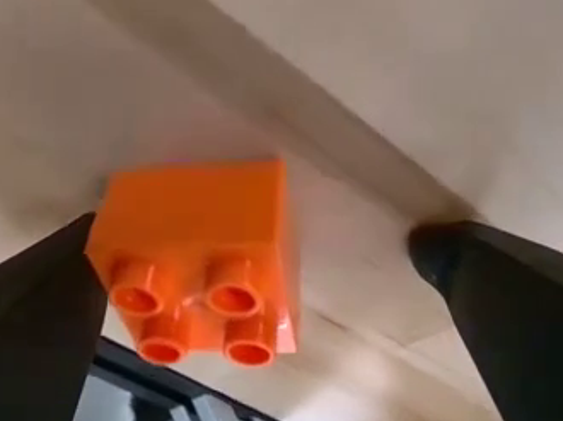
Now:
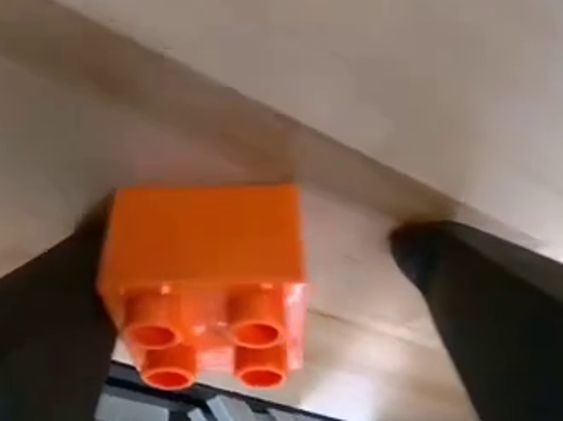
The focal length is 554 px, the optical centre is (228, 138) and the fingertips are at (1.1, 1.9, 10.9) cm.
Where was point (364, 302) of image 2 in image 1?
[373, 314]
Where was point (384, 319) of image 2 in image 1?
[389, 337]
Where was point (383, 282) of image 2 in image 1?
[395, 293]
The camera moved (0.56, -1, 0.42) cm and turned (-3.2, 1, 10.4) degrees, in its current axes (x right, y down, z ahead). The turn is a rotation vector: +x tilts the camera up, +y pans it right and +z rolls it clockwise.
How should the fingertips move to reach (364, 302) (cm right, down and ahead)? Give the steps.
In image 1: (373, 314)
Lens distortion: small
Corrected for the turn = (373, 314) rotated by (3.2, -1, -10.4) degrees = (387, 252)
Parallax in y = 252 - 302 = -50 px
Pixels from centre = 252 - 138 = 114 px
Depth = (focal length × move down - pixels from centre × move ahead) / parallax = (554 × (-1) - 114 × 0.42) / (-50) = (-554 - 47.88) / (-50) = -601.88 / (-50) = 12.0 cm
Right of the camera = (x - centre x) × depth / focal length = (364 - 228) × 12.0 / 554 = 2.9 cm
Down from the camera = (y - centre y) × depth / focal length = (302 - 138) × 12.0 / 554 = 3.6 cm
Offset = (right, down, depth) - fingertips = (2.9, 3.6, 12.0) - (1.1, 1.9, 10.9) = (1.8, 1.7, 1.1) cm
Would the fingertips close on that exact spot? no
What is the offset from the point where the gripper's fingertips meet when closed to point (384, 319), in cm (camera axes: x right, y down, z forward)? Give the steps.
In image 1: (389, 337)
Lens distortion: small
Corrected for the turn = (389, 337) rotated by (3.2, -1, -10.4) degrees = (406, 271)
Parallax in y = 271 - 319 = -48 px
Pixels from centre = 271 - 138 = 133 px
Depth = (focal length × move down - pixels from centre × move ahead) / parallax = (554 × (-1) - 133 × 0.42) / (-48) = (-554 - 55.86) / (-48) = -609.86 / (-48) = 12.7 cm
Right of the camera = (x - centre x) × depth / focal length = (384 - 228) × 12.7 / 554 = 3.6 cm
Down from the camera = (y - centre y) × depth / focal length = (319 - 138) × 12.7 / 554 = 4.1 cm
Offset = (right, down, depth) - fingertips = (3.6, 4.1, 12.7) - (1.1, 1.9, 10.9) = (2.5, 2.2, 1.8) cm
Would the fingertips close on that exact spot? no
